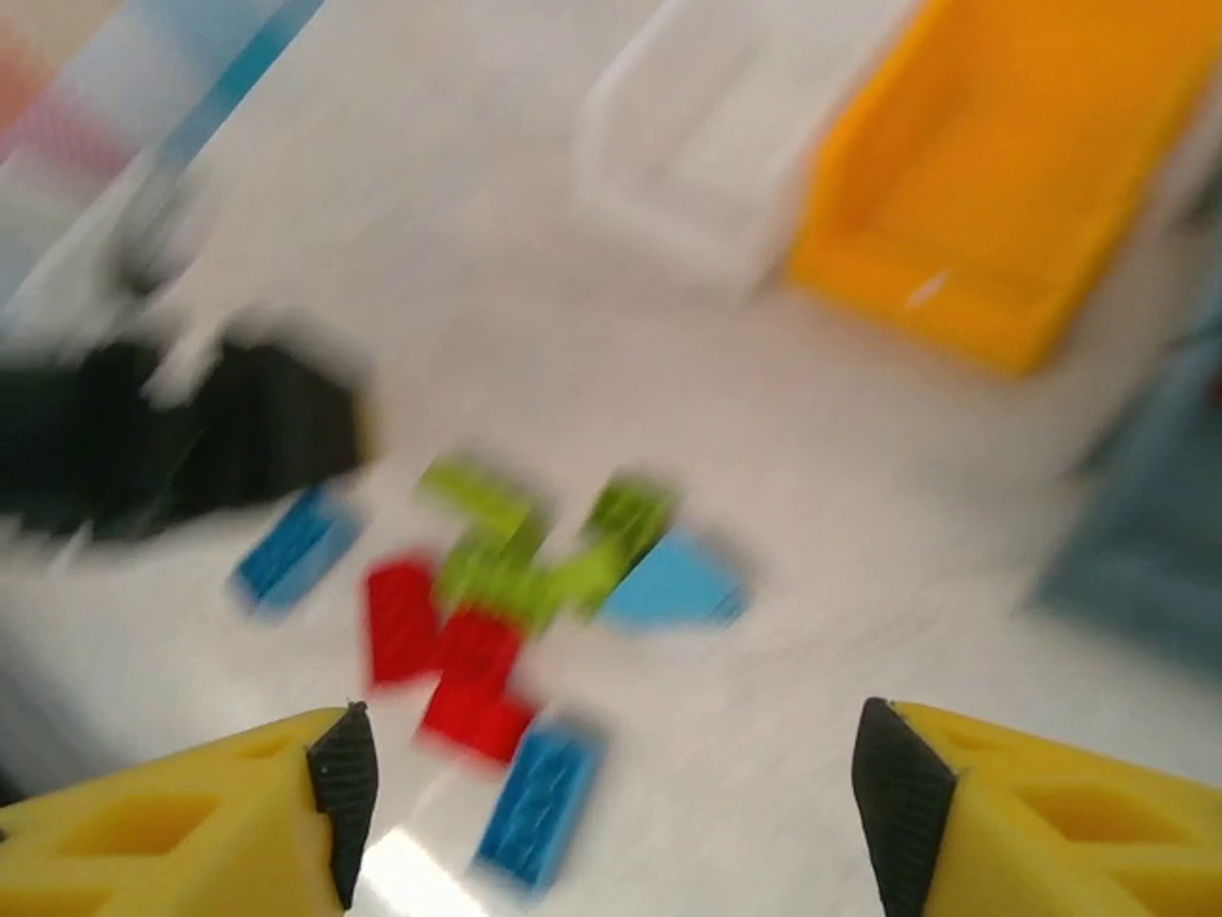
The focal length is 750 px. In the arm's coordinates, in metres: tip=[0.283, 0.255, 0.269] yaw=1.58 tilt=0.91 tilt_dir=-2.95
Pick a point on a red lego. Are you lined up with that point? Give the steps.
Red lego: pixel (401, 612)
Spot straight below the gripper: (756, 787)
Gap right in the picture ≈ -0.164 m
Gap up in the picture ≈ 0.084 m
Picture right, in the arm's axes = (cos(yaw), sin(yaw)) = (cos(1.58), sin(1.58)) = (-0.009, 1.000)
Picture up, in the arm's axes = (-sin(yaw), cos(yaw)) = (-1.000, -0.009)
Move = gap right × picture right + gap up × picture up = -0.164 × (-0.009, 1.000) + 0.084 × (-1.000, -0.009) = (-0.083, -0.165) m
Goal = tip + move = (0.283, 0.255) + (-0.083, -0.165) = (0.200, 0.090) m
Length of the move = √((-0.083)² + (-0.165)²) = 0.185 m
Lined up (within 0.02 m)? 0.185 ≥ 0.02, so no
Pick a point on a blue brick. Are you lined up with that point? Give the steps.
Blue brick: pixel (541, 803)
Spot straight below the gripper: (756, 787)
Gap right in the picture ≈ -0.089 m
Gap up in the picture ≈ -0.004 m
Picture right, in the arm's axes = (cos(yaw), sin(yaw)) = (cos(1.58), sin(1.58)) = (-0.009, 1.000)
Picture up, in the arm's axes = (-sin(yaw), cos(yaw)) = (-1.000, -0.009)
Move = gap right × picture right + gap up × picture up = -0.089 × (-0.009, 1.000) + (-0.004) × (-1.000, -0.009) = (0.005, -0.089) m
Goal = tip + move = (0.283, 0.255) + (0.005, -0.089) = (0.288, 0.166) m
Length of the move = √(0.005² + (-0.089)²) = 0.089 m
Lined up (within 0.02 m)? 0.089 ≥ 0.02, so no
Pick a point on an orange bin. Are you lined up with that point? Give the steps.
Orange bin: pixel (986, 167)
Spot straight below the gripper: (756, 787)
Gap right in the picture ≈ 0.149 m
Gap up in the picture ≈ 0.295 m
Picture right, in the arm's axes = (cos(yaw), sin(yaw)) = (cos(1.58), sin(1.58)) = (-0.009, 1.000)
Picture up, in the arm's axes = (-sin(yaw), cos(yaw)) = (-1.000, -0.009)
Move = gap right × picture right + gap up × picture up = 0.149 × (-0.009, 1.000) + 0.295 × (-1.000, -0.009) = (-0.296, 0.146) m
Goal = tip + move = (0.283, 0.255) + (-0.296, 0.146) = (-0.013, 0.401) m
Length of the move = √((-0.296)² + 0.146²) = 0.330 m
Lined up (within 0.02 m)? 0.330 ≥ 0.02, so no
